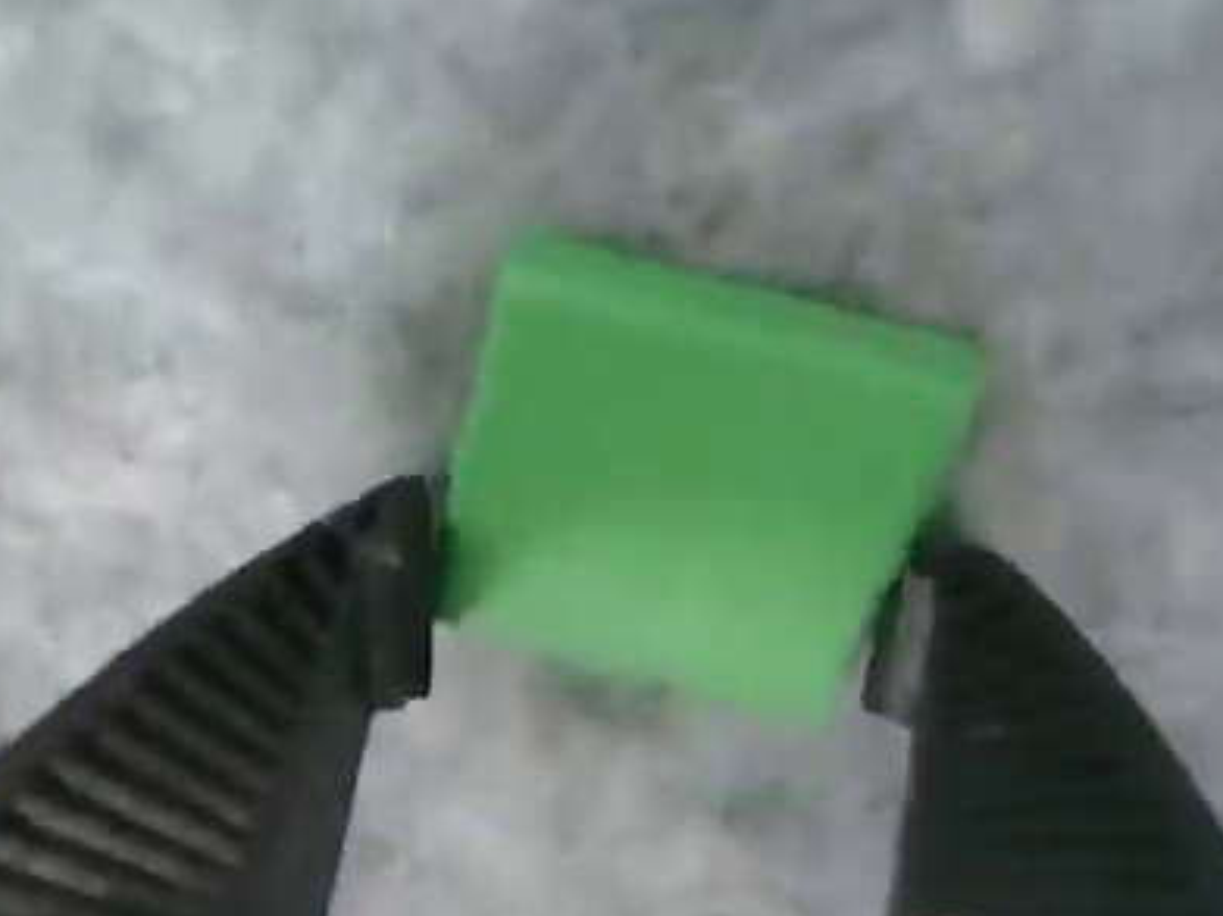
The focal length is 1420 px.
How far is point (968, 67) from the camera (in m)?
0.099
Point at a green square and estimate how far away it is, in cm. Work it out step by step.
Pixel: (702, 458)
Edge pixels: (464, 427), (911, 537)
Apparent span = sqrt((911 - 464)**2 + (537 - 427)**2) = 460 px
True span ~ 3.6 cm
Depth = focal length * true span / apparent span = 1420 * 3.6 / 460 = 11.1 cm
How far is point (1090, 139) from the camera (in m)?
0.101
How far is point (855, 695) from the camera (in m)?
0.128
